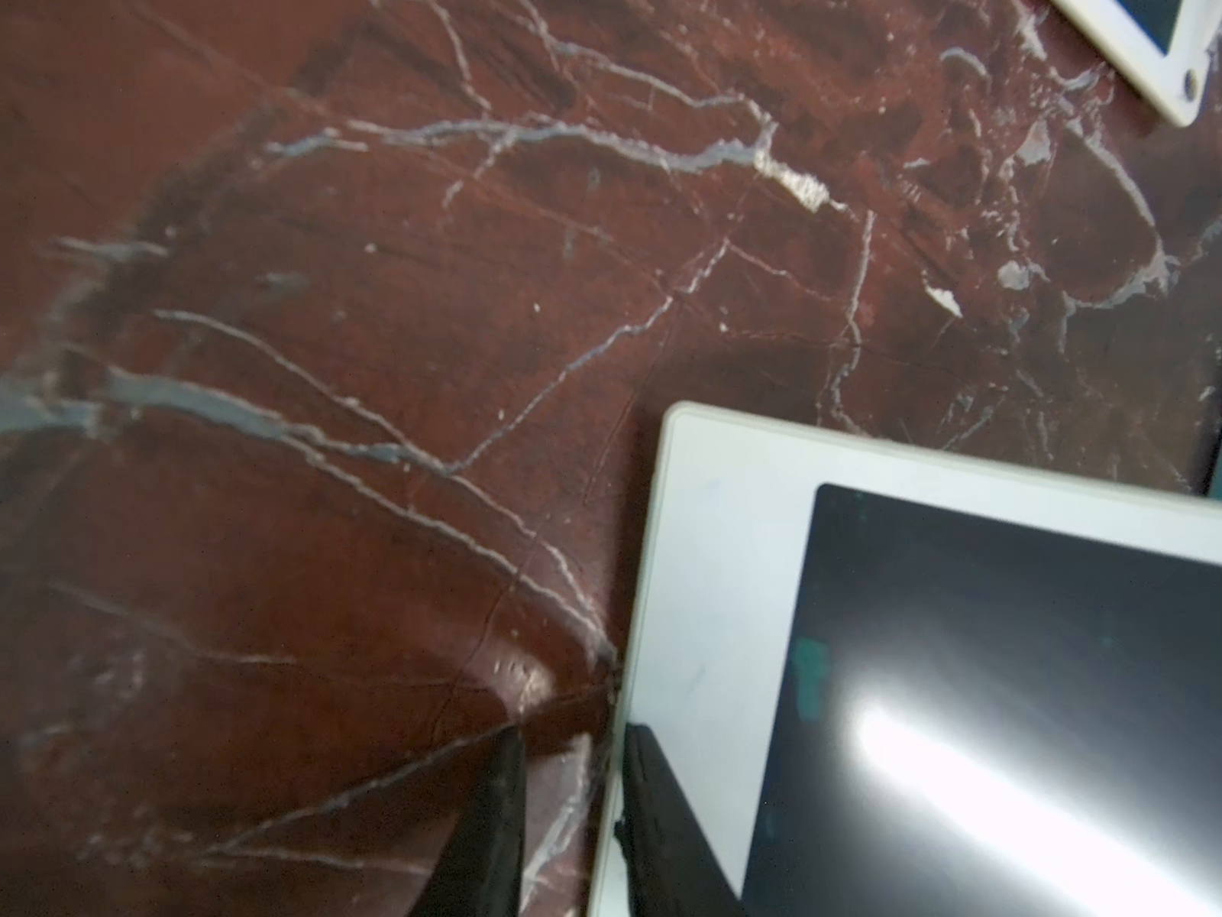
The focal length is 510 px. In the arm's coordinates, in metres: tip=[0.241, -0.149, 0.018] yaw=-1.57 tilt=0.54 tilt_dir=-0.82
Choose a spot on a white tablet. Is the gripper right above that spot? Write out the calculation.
White tablet: pixel (1075, 733)
Spot straight below the gripper: (561, 728)
Gap right in the picture ~ 0.070 m
Gap up in the picture ~ 0.009 m
Picture right, in the arm's axes = (cos(yaw), sin(yaw)) = (cos(-1.57), sin(-1.57)) = (0.001, -1.000)
Picture up, in the arm's axes = (-sin(yaw), cos(yaw)) = (1.000, 0.001)
Move = gap right * picture right + gap up * picture up = 0.070 * (0.001, -1.000) + 0.009 * (1.000, 0.001) = (0.009, -0.070) m
Goal = tip + move = (0.241, -0.149) + (0.009, -0.070) = (0.250, -0.219) m
Distance to move = sqrt(0.009**2 + (-0.070)**2) = 0.071 m
Lined up (within 0.02 m)? 0.071 >= 0.02, so no
